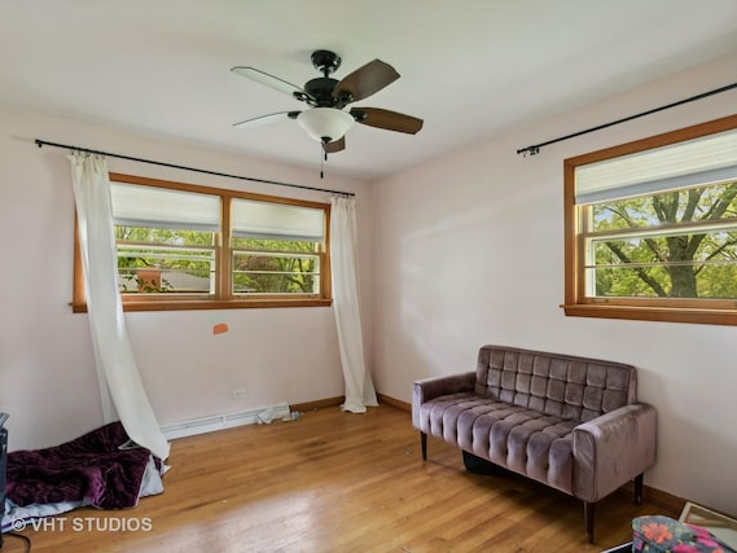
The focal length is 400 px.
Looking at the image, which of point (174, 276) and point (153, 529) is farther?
point (174, 276)

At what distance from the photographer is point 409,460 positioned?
3100 millimetres

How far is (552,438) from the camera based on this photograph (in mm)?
2263

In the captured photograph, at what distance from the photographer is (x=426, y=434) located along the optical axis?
10.2 feet

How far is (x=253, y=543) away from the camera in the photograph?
83.7 inches

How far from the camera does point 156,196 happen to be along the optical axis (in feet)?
11.9

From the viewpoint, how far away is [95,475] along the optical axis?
2.59m

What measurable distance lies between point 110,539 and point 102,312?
160cm

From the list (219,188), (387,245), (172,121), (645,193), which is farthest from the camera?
(387,245)

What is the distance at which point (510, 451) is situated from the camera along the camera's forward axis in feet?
7.79

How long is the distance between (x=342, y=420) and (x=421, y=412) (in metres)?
1.28

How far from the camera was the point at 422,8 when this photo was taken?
6.13 feet

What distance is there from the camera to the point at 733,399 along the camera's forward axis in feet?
7.04

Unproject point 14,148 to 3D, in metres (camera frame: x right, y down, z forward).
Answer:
(-2.60, -0.95, 3.06)

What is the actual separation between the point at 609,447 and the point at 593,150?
1952 millimetres

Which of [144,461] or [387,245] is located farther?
[387,245]

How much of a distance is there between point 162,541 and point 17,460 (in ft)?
4.67

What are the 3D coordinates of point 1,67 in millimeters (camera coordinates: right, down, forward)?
(-2167, -1236, 2463)

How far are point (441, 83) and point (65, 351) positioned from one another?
3398 millimetres

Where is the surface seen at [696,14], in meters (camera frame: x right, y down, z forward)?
(1.57, -1.25, 1.87)

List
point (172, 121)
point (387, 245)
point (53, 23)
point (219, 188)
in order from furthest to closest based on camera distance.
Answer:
point (387, 245), point (219, 188), point (172, 121), point (53, 23)

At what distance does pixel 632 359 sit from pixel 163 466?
3346 mm

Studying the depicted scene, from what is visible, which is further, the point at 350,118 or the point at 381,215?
the point at 381,215
